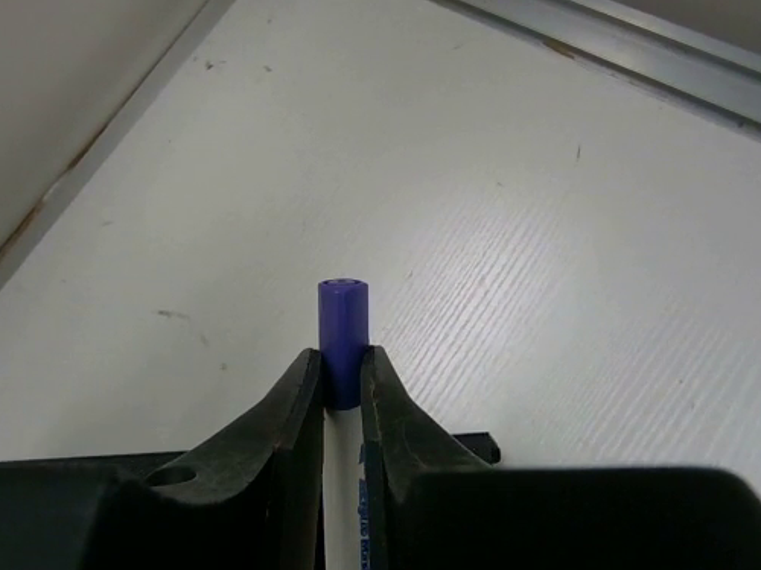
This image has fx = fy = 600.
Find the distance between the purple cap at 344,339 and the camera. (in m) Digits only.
0.148
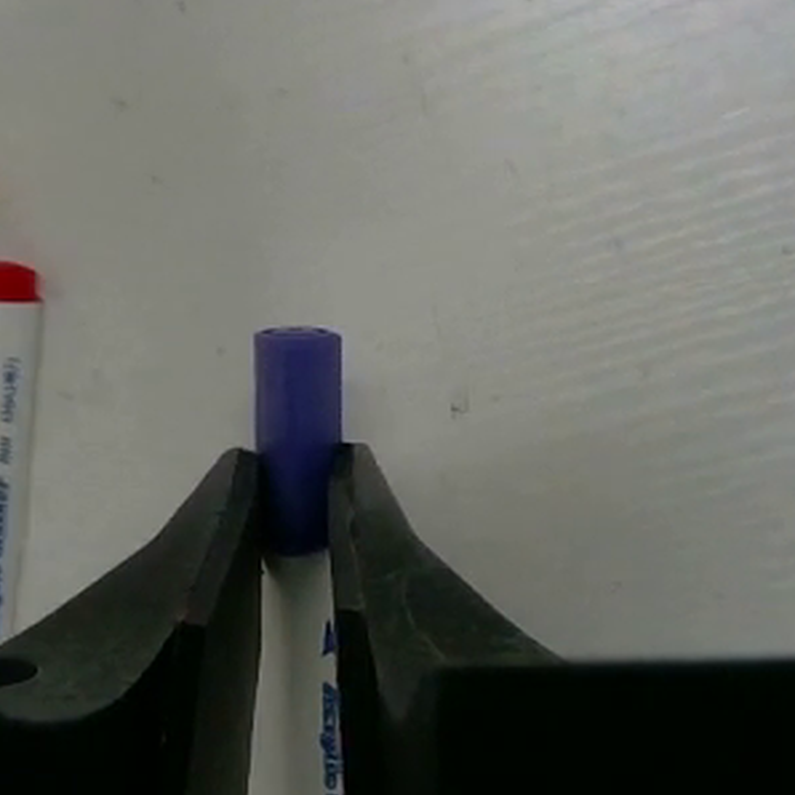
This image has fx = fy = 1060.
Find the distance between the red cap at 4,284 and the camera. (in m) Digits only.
0.197
